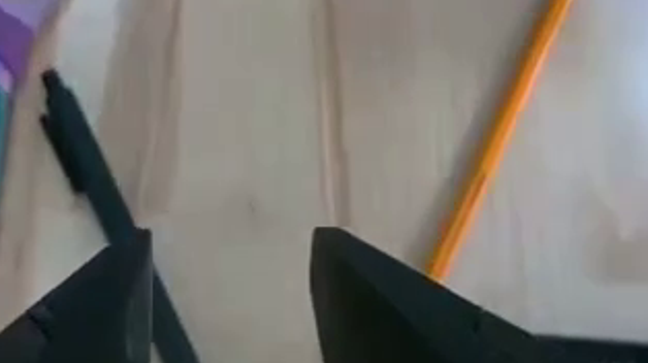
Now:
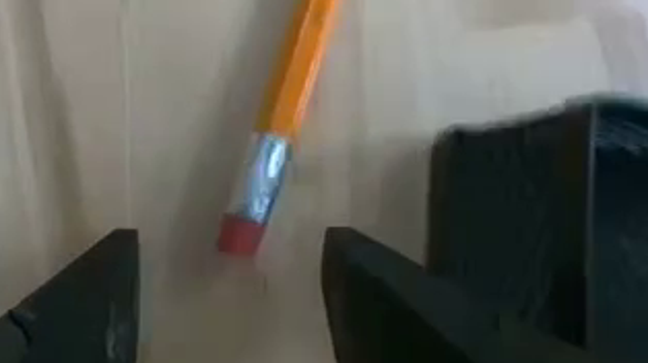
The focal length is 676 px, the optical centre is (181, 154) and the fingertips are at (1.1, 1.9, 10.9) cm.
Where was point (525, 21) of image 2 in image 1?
[626, 282]
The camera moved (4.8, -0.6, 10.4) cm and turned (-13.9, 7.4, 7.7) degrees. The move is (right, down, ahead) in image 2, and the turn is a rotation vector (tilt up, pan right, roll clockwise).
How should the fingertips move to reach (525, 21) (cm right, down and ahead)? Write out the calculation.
In image 1: (626, 282)
Lens distortion: small
With the camera's turn undone = (626, 282) rotated by (13.9, -7.4, -7.7) degrees = (509, 63)
Parallax in y = 63 - 21 = 42 px
Pixels from centre = 63 - 154 = -91 px
Depth = (focal length · move down - pixels from centre · move ahead) / parallax = (676 · (-0.6) - (-91) · 10.4) / 42 = (-405.6 - (-946.4)) / 42 = 540.8 / 42 = 12.9 cm
Right of the camera = (x - centre x) · depth / focal length = (525 - 181) · 12.9 / 676 = 6.6 cm
Down from the camera = (y - centre y) · depth / focal length = (21 - 154) · 12.9 / 676 = -2.5 cm
Offset = (right, down, depth) - fingertips = (6.6, -2.5, 12.9) - (1.1, 1.9, 10.9) = (5.5, -4.4, 2.0) cm
Is that point where the fingertips would close? no
